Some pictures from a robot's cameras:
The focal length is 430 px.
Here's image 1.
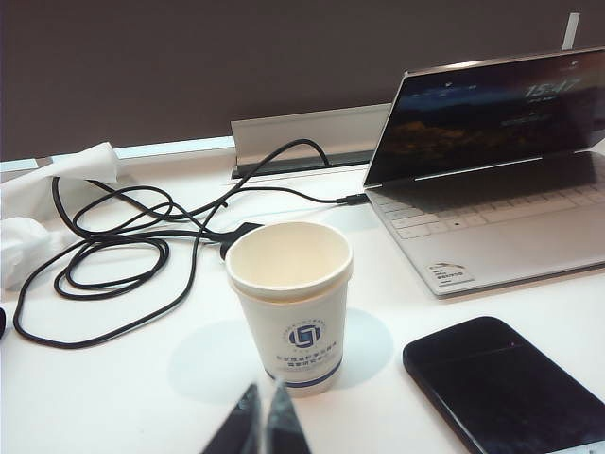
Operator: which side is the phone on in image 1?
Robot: Right
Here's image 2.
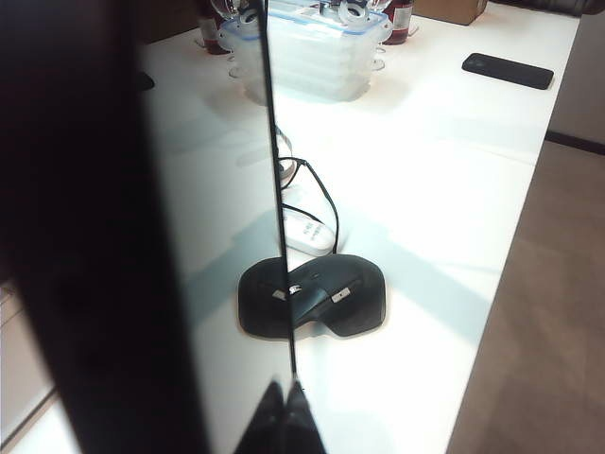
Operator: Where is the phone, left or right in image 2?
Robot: Right
